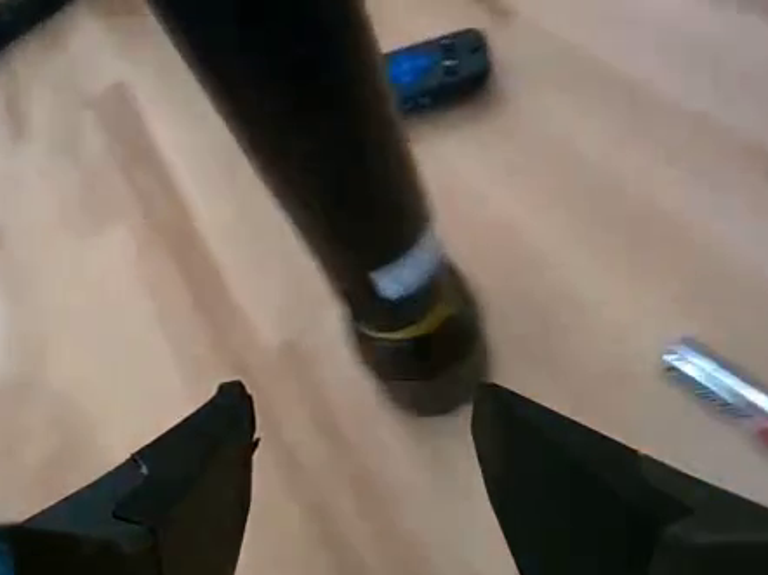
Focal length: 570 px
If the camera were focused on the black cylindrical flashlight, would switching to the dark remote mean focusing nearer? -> No.
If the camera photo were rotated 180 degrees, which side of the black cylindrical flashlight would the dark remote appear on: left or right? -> Left.
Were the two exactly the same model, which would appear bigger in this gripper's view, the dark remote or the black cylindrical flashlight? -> The black cylindrical flashlight.
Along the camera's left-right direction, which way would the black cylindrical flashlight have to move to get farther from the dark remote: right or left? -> Left.
